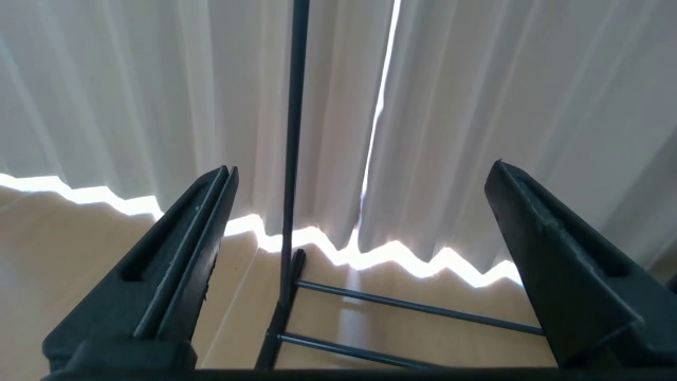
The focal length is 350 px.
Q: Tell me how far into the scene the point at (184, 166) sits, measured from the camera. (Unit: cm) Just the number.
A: 102
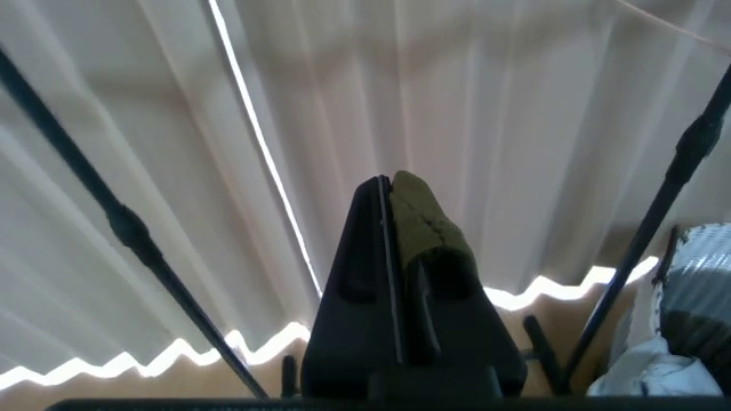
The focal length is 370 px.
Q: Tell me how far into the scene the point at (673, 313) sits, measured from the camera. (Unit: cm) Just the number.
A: 90
